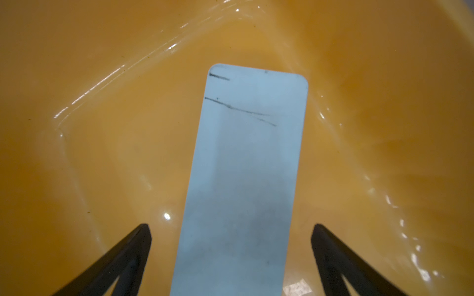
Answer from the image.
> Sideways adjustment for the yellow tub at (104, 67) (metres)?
0.097 left
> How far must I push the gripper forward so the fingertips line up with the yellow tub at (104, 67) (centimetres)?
7.2
